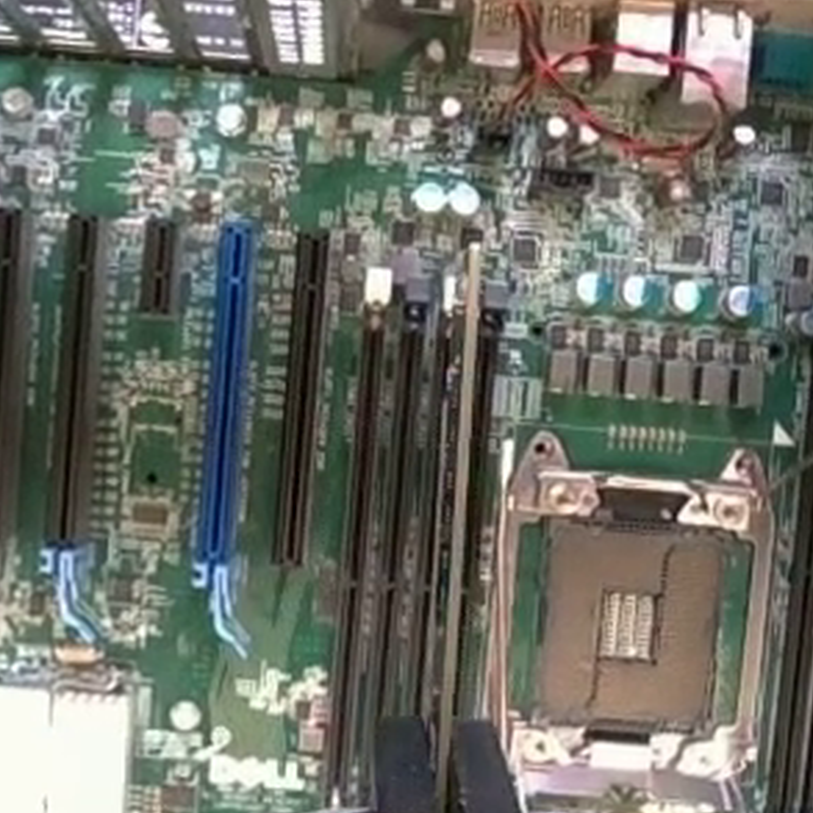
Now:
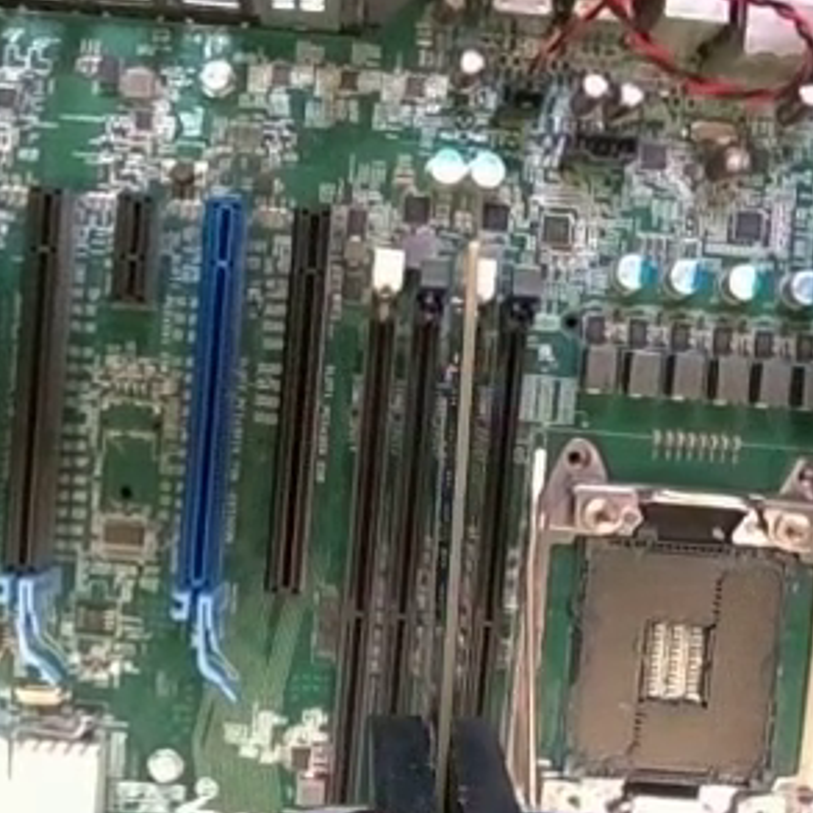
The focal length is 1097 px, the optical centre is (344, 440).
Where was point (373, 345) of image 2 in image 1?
[365, 350]
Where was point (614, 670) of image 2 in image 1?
[575, 633]
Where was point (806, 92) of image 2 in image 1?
[739, 133]
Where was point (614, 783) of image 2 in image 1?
[575, 731]
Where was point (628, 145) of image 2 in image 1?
[586, 178]
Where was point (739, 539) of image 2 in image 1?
[684, 519]
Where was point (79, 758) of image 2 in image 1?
[111, 708]
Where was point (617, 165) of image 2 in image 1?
[577, 194]
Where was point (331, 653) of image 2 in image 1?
[329, 618]
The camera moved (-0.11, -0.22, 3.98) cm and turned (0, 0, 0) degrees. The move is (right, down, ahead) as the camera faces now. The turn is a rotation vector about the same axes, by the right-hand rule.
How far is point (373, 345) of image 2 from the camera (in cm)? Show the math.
Same point in image 1: (365, 350)
Lens distortion: small
With the camera's turn undone = (365, 350) rotated by (0, 0, 0) degrees = (365, 350)
Parallax in x = 365 − 373 = -8 px, too small to triangulate
Depth ≈ 25.4 cm
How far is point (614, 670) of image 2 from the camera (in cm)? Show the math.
Same point in image 1: (575, 633)
Lens distortion: small
With the camera's turn undone = (575, 633) rotated by (0, 0, 0) degrees = (575, 633)
Parallax in x = 575 − 614 = -39 px
Pixels from centre = 575 − 344 = 231 px
Depth = (focal length × move right − pixels from centre × move ahead) ÷ parallax = (1097 × (-0.11) − 231 × 3.98) ÷ (-39) = (-120.67 − 919.38) ÷ (-39) = -1040.05 ÷ (-39) = 26.7 cm
